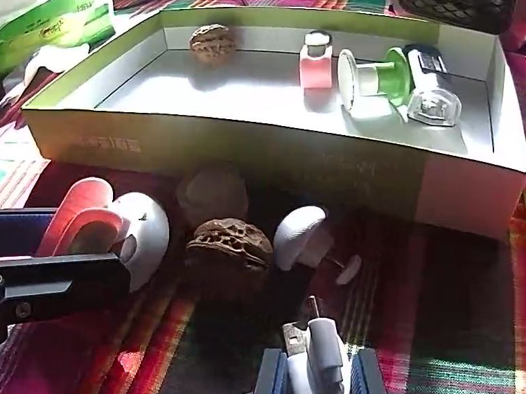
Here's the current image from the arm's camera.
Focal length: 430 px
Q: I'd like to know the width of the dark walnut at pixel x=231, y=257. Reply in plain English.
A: I'd say 2.9 centimetres.
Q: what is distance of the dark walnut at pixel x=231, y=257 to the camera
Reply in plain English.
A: Its depth is about 13.2 centimetres.
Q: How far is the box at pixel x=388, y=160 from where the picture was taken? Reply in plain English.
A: The camera is 14.4 centimetres from the box at pixel x=388, y=160.
